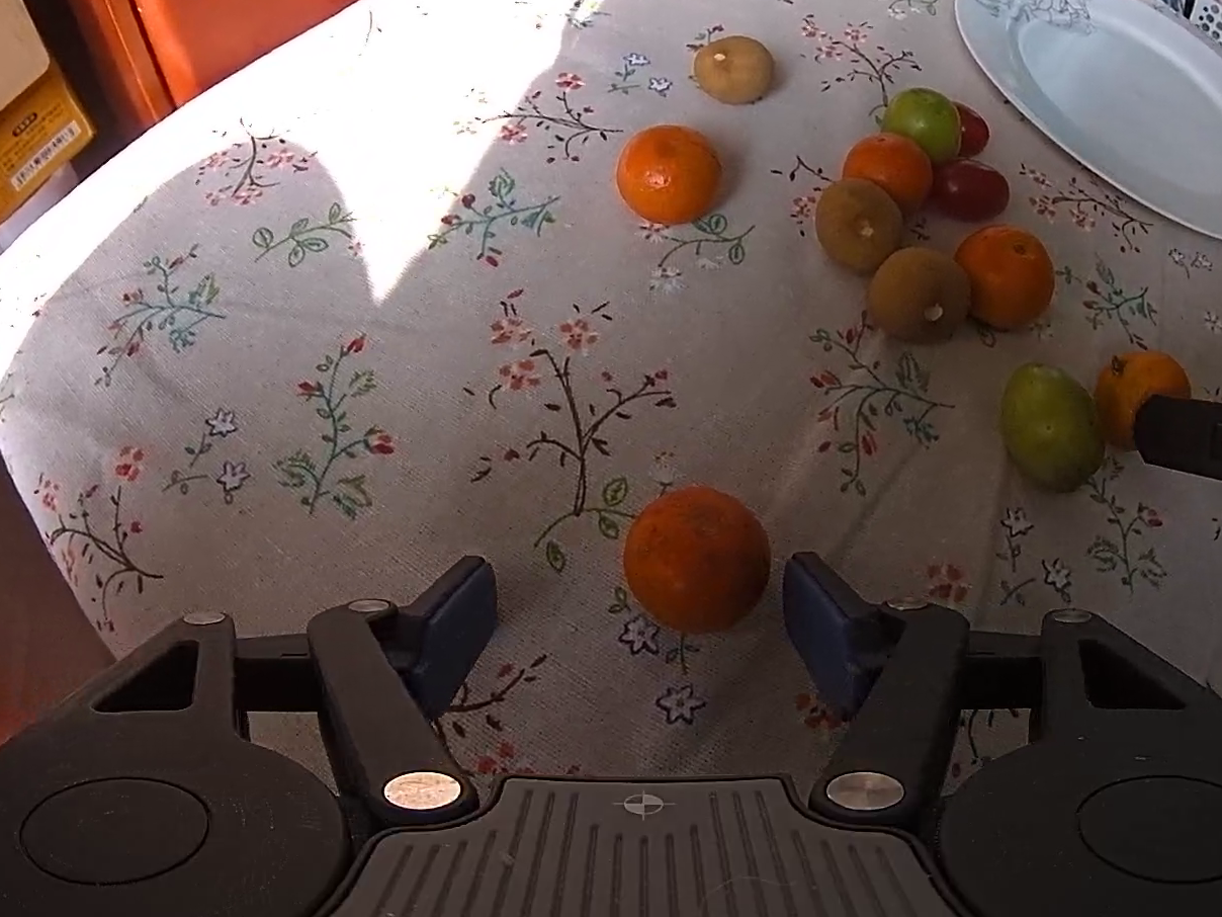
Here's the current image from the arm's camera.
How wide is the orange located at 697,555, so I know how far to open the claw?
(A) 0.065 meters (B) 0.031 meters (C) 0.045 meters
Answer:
B
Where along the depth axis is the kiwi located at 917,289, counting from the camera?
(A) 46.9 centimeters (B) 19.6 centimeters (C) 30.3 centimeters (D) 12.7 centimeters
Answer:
B
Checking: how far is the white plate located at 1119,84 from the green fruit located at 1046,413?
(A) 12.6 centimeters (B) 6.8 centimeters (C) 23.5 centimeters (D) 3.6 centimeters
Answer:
C
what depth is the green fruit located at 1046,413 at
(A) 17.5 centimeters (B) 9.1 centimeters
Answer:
A
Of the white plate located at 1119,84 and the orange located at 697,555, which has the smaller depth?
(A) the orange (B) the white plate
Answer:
A
